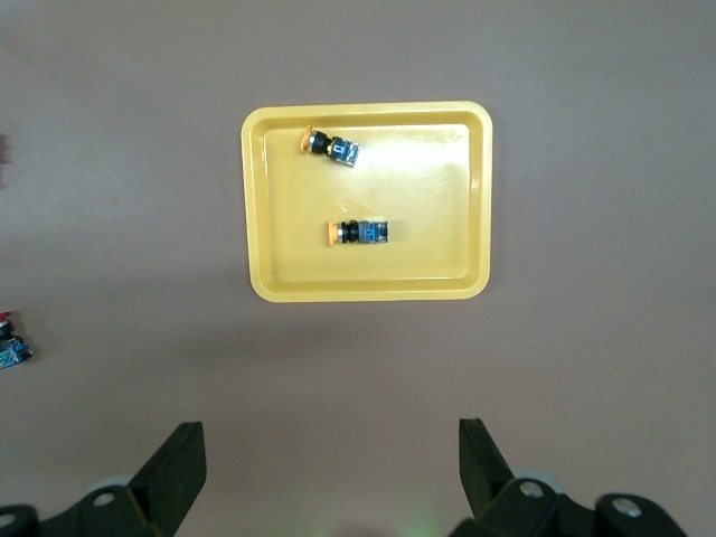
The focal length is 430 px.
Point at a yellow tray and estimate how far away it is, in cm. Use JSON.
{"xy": [421, 176], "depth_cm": 60.3}
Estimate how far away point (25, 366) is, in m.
0.670
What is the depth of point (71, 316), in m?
0.654
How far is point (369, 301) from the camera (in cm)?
63.2
